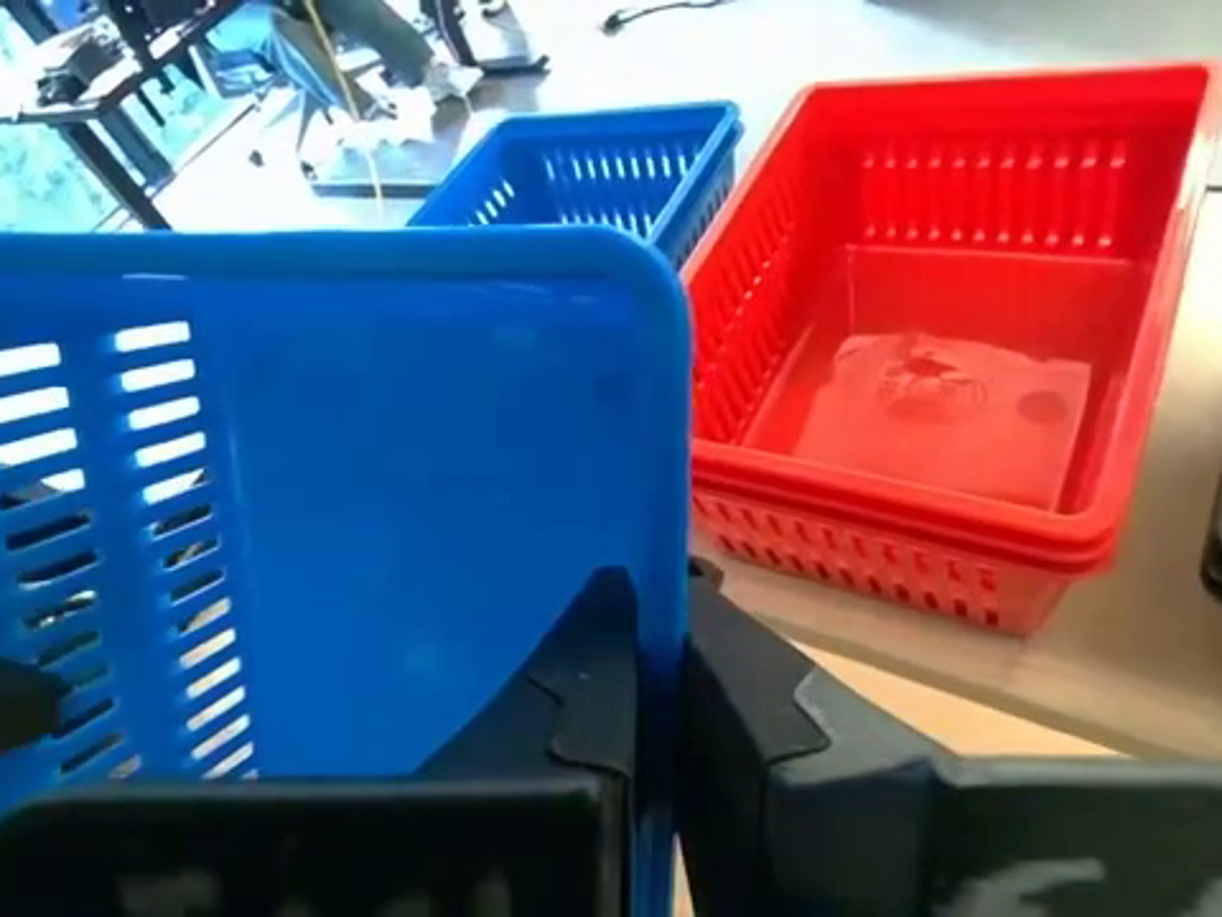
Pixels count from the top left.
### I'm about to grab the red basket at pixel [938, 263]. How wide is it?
Approx. 116 millimeters.

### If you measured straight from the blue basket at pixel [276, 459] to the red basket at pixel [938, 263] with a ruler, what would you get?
Approx. 231 millimeters.

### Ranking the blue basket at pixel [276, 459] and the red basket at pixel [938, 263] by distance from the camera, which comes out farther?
The red basket.

